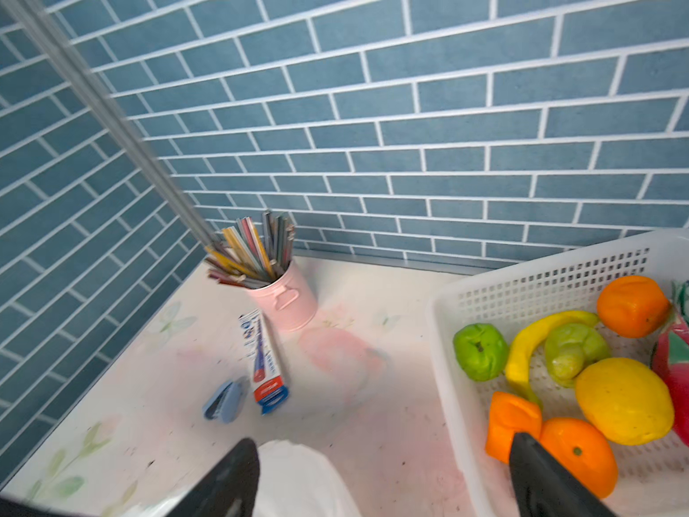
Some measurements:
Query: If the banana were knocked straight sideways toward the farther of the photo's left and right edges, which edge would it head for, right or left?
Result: left
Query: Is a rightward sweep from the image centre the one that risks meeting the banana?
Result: yes
